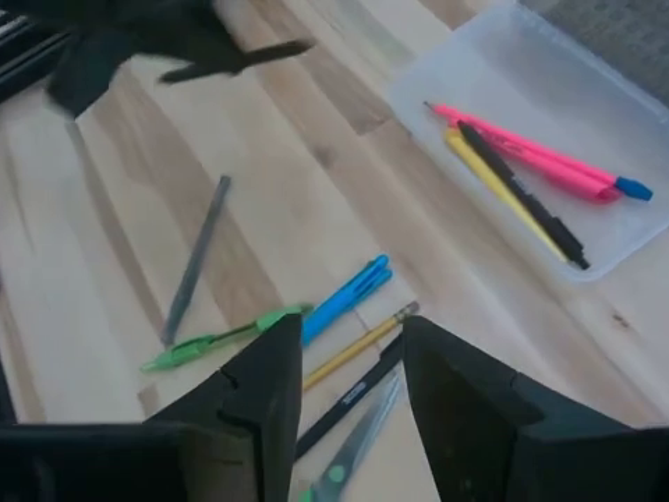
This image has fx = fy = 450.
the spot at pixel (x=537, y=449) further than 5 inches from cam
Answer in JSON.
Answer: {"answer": false}
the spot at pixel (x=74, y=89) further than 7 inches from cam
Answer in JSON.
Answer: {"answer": true}
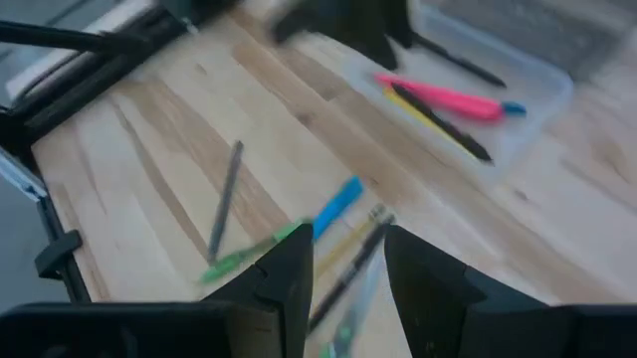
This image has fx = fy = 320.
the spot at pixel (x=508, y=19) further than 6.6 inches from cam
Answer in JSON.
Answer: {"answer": true}
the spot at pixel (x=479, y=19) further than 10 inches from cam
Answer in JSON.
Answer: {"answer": true}
